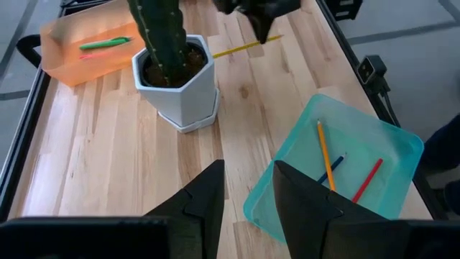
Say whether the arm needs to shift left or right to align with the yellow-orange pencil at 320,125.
Right, as far as I can tell.
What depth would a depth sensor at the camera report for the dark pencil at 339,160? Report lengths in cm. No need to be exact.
Depth: 42 centimetres.
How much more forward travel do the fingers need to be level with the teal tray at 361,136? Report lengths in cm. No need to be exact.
That'd be 31 centimetres.
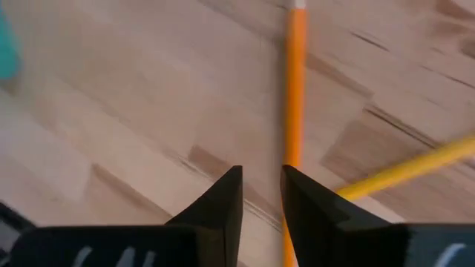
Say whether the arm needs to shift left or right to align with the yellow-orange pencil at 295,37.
Right, as far as I can tell.
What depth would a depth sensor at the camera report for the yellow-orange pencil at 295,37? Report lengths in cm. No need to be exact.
Depth: 11 centimetres.
